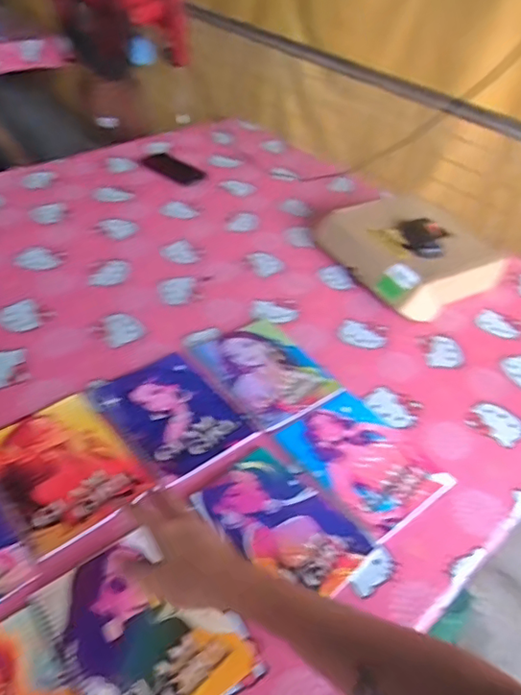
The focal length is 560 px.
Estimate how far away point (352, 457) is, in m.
0.74
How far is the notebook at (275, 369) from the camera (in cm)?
85.6
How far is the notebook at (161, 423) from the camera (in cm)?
77.7
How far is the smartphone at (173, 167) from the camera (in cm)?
135.3
